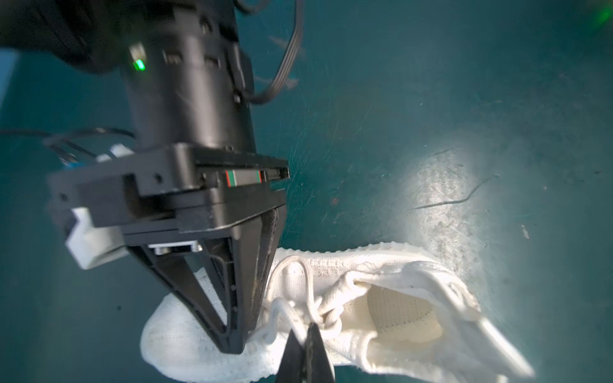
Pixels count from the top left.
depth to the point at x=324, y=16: 0.258 metres.
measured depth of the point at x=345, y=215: 0.203 metres.
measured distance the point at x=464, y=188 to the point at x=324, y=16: 0.241 metres.
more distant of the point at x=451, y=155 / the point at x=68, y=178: The point at x=451, y=155.
